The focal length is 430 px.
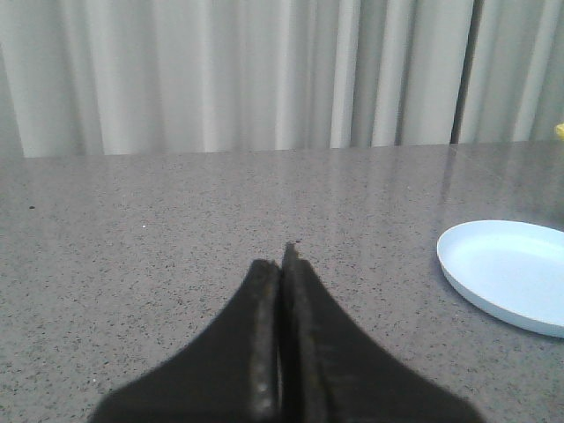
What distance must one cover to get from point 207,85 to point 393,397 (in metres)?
0.731

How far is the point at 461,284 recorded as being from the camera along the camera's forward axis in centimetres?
39.6

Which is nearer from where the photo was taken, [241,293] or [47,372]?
[241,293]

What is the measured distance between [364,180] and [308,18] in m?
0.299

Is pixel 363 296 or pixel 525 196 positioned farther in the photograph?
pixel 525 196

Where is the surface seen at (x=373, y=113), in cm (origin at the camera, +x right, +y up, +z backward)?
(17.4, 15.1, -83.2)

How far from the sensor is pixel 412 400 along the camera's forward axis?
0.060 meters

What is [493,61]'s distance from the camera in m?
0.824

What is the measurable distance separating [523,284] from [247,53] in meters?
0.557

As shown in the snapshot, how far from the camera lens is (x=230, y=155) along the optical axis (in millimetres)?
783

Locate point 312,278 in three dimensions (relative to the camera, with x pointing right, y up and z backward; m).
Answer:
(0.007, -0.021, -0.108)

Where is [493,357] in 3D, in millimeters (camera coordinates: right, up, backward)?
(165, -129, -341)

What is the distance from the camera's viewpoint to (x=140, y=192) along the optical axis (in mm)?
625

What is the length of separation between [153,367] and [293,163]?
1.556ft

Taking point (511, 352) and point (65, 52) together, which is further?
point (65, 52)

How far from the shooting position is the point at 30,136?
2.425ft

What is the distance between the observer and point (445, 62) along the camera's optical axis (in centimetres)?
79.9

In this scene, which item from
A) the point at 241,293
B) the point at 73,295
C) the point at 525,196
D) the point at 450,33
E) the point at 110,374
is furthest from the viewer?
the point at 450,33

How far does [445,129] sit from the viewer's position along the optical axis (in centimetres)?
84.6

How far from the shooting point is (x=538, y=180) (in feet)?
2.247

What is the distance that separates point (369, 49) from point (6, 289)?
659 millimetres

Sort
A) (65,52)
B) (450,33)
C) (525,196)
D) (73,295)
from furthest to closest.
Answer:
(450,33), (65,52), (525,196), (73,295)

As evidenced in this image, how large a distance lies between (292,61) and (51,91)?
0.408 meters
